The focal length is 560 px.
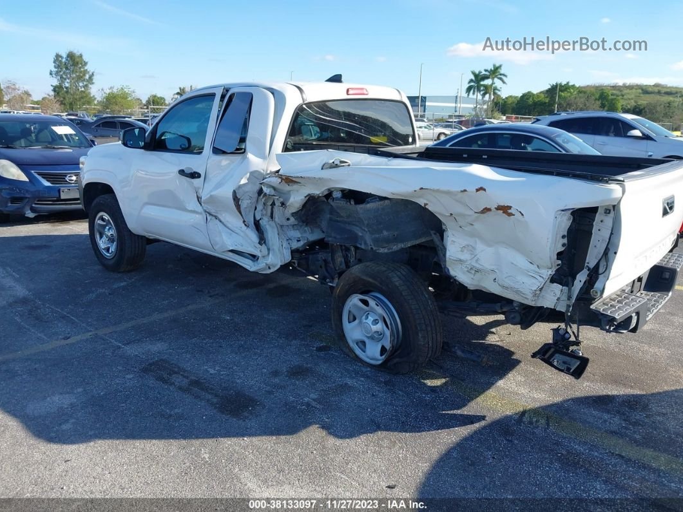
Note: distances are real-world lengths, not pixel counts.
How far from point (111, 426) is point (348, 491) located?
155 cm

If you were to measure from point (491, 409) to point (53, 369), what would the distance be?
315 centimetres

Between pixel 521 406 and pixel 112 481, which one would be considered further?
pixel 521 406

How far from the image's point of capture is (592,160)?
4.57 metres

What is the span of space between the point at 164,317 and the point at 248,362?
4.34 ft

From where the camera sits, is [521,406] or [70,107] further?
[70,107]

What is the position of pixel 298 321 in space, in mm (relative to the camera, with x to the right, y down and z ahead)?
(-401, 605, 5113)

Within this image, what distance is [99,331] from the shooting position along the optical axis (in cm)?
482

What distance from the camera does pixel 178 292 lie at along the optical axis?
5.88 meters

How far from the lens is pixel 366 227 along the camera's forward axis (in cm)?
407

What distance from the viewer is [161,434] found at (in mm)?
3309

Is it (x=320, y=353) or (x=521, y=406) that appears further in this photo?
(x=320, y=353)

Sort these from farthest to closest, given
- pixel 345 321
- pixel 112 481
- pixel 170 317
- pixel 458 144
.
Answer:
1. pixel 458 144
2. pixel 170 317
3. pixel 345 321
4. pixel 112 481

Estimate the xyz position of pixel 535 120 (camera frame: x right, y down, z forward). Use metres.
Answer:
(5.11, -3.57, 14.66)

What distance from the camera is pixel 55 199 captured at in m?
8.84

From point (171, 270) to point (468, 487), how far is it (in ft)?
15.6

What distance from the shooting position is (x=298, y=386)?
390cm

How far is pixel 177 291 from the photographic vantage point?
5.92m

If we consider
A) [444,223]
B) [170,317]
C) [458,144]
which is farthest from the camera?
[458,144]

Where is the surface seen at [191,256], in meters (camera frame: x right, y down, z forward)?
(-1.98, 0.00, 7.29)

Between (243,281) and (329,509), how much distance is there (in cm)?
379

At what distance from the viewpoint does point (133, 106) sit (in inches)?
2527

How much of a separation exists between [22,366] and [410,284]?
2.96 metres
